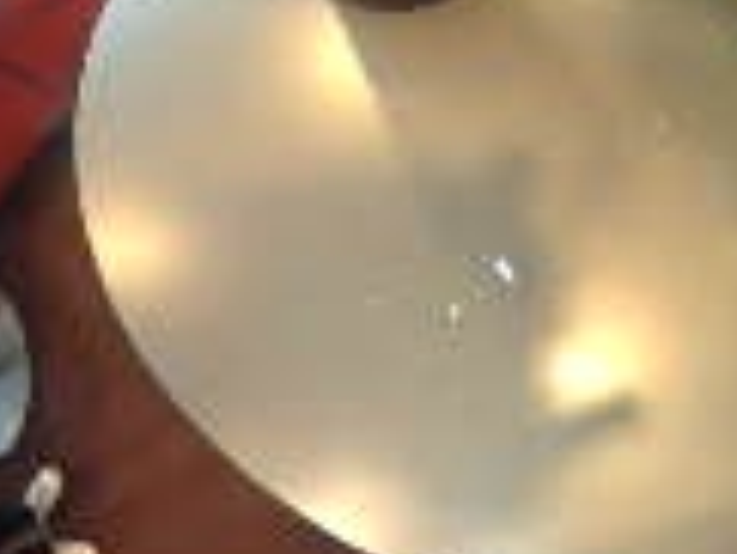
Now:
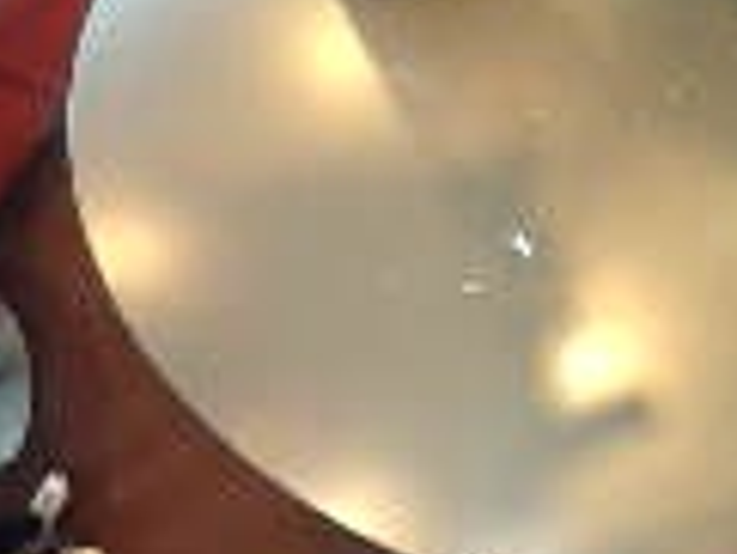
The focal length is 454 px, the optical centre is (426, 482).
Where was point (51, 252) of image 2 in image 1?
[52, 250]
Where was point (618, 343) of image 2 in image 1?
[603, 356]
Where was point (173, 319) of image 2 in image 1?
[168, 321]
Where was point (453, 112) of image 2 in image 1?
[449, 125]
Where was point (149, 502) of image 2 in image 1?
[140, 500]
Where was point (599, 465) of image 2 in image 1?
[582, 475]
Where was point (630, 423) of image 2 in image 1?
[613, 434]
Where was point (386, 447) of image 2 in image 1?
[374, 451]
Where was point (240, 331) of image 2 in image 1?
[235, 334]
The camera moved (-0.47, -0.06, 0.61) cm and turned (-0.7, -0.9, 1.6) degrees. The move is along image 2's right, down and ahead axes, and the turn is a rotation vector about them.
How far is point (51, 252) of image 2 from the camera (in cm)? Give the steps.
Match in image 1: (52, 250)
Lens distortion: too large to triangulate
Depth by eye: about 120.3 cm
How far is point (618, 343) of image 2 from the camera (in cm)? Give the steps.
Match in image 1: (603, 356)
Lens distortion: too large to triangulate
Depth by eye: about 25.6 cm
